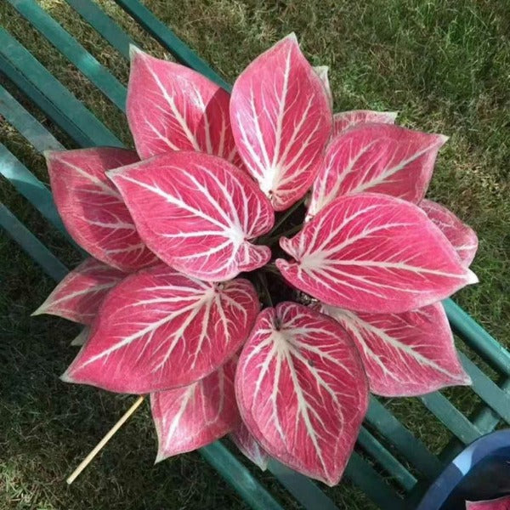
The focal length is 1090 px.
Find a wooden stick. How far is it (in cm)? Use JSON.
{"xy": [104, 440], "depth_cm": 115.1}
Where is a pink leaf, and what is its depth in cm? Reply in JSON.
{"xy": [373, 256], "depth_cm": 97.7}
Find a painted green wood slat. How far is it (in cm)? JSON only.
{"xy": [402, 439], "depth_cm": 133.5}
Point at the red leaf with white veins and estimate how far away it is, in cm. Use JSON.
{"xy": [163, 332], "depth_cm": 99.5}
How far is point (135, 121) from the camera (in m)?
1.011
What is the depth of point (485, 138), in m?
1.808
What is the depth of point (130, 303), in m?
0.992
